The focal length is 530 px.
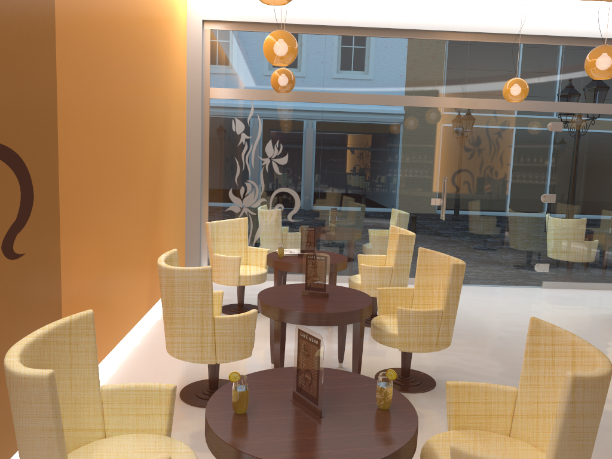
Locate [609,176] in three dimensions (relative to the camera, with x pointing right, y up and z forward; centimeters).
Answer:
(430, 75, 751)

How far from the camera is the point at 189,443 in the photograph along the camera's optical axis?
3162mm

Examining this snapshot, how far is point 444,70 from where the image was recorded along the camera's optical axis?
7.25 metres

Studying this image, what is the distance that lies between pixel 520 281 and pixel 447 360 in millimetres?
3530

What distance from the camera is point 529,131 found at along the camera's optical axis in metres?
7.39

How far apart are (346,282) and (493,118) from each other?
3076mm

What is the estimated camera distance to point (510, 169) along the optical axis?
7.44 m

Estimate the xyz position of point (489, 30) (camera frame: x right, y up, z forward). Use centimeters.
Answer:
(246, 267, 711)

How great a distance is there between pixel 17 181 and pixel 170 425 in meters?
1.48

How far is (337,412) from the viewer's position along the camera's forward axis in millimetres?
2168

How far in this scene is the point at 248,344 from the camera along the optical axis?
3585mm

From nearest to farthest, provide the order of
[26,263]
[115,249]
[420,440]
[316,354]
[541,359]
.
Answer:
[316,354] → [541,359] → [26,263] → [420,440] → [115,249]

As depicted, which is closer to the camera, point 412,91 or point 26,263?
point 26,263

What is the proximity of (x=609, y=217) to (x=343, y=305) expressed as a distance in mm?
5589

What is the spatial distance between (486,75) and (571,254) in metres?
2.83

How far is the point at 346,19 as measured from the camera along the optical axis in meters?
7.03

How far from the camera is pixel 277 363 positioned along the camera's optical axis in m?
3.73

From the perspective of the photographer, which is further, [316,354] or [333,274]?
[333,274]

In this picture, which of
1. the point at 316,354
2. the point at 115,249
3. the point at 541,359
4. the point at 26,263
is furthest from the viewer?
the point at 115,249

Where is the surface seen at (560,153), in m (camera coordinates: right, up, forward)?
(3.57, 1.07, 7.44)

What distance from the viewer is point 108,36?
13.2 ft

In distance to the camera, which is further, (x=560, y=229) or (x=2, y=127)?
(x=560, y=229)

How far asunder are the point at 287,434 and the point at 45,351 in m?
1.01
